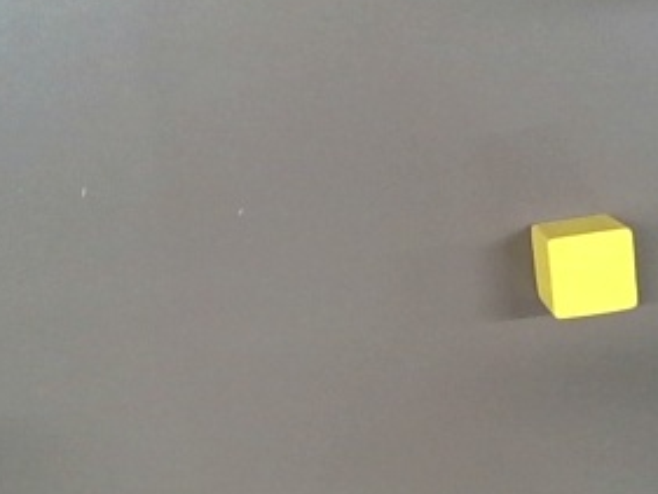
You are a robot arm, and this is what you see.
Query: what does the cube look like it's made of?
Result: It looks like painted wood, though it could be plastic.
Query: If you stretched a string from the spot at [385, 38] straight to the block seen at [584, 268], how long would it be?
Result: approx. 180 millimetres
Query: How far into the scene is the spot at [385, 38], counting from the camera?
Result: approx. 549 millimetres
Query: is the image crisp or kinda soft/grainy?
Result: a bit soft and grainy
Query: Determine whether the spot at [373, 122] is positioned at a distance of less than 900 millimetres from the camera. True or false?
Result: true
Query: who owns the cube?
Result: can't tell from the photo
